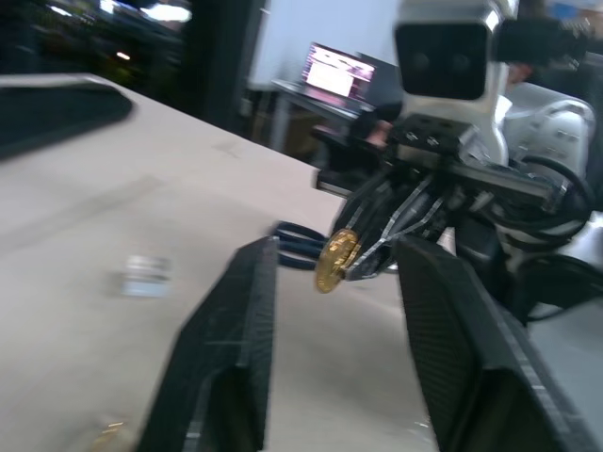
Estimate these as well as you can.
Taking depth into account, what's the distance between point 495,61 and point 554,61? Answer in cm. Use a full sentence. The segment joining point 495,61 and point 554,61 has a length of 2.2 cm.
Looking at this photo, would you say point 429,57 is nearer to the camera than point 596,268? yes
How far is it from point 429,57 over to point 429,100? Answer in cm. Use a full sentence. The estimated distance from point 429,100 to point 429,57 is 2.3 cm.
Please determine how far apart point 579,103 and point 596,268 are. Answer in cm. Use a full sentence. A straight line from point 579,103 to point 596,268 would be 15.1 cm long.
